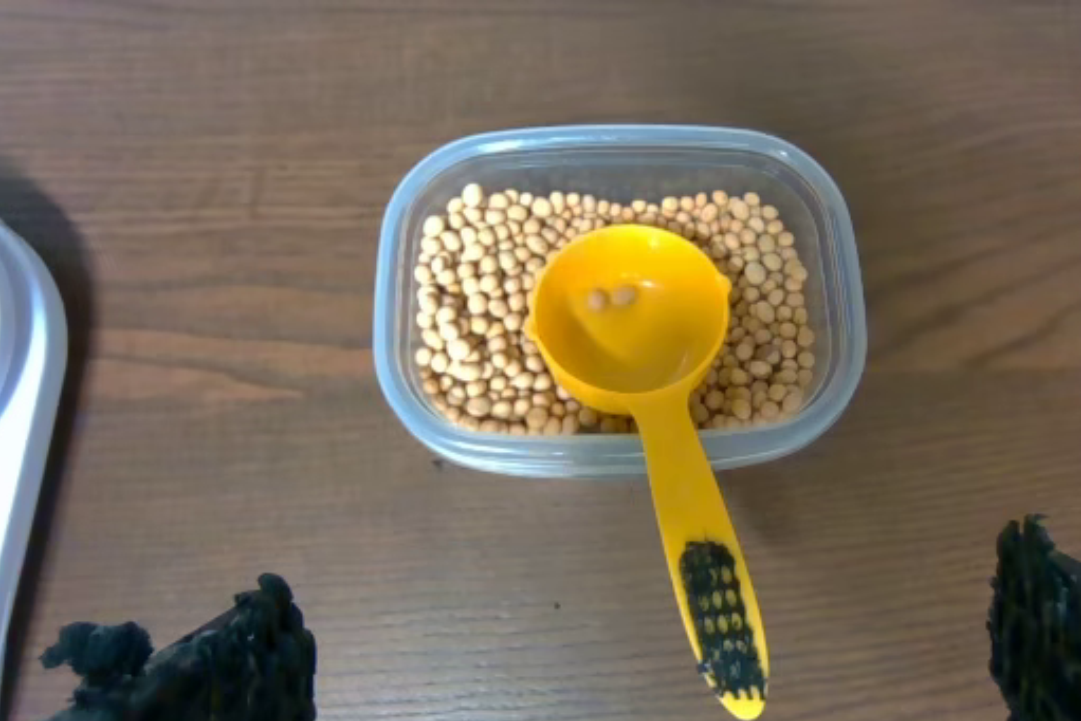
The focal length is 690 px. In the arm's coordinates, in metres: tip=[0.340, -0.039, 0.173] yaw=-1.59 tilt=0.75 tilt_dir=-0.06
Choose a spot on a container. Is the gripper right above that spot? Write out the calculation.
Container: at (623, 161)
Spot straight below the gripper: (605, 610)
Offset right in the image ≈ 0.003 m
Offset up in the image ≈ 0.155 m
Image right, in the arm's axes = (cos(yaw), sin(yaw)) = (cos(-1.59), sin(-1.59)) = (-0.019, -1.000)
Image up, in the arm's axes = (-sin(yaw), cos(yaw)) = (1.000, -0.019)
Move = offset right × image right + offset up × image up = 0.003 × (-0.019, -1.000) + 0.155 × (1.000, -0.019) = (0.155, -0.006) m
New position = tip + move = (0.340, -0.039) + (0.155, -0.006) = (0.495, -0.045) m
Distance to move = √(0.155² + (-0.006)²) = 0.155 m
Lined up (within 0.02 m)? 0.155 ≥ 0.02, so no
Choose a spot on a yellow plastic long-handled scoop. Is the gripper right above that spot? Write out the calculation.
Yellow plastic long-handled scoop: at (627, 345)
Spot straight below the gripper: (605, 610)
Offset right in the image ≈ 0.005 m
Offset up in the image ≈ 0.092 m
Image right, in the arm's axes = (cos(yaw), sin(yaw)) = (cos(-1.59), sin(-1.59)) = (-0.019, -1.000)
Image up, in the arm's axes = (-sin(yaw), cos(yaw)) = (1.000, -0.019)
Move = offset right × image right + offset up × image up = 0.005 × (-0.019, -1.000) + 0.092 × (1.000, -0.019) = (0.092, -0.007) m
New position = tip + move = (0.340, -0.039) + (0.092, -0.007) = (0.432, -0.046) m
Distance to move = √(0.092² + (-0.007)²) = 0.092 m
Lined up (within 0.02 m)? 0.092 ≥ 0.02, so no
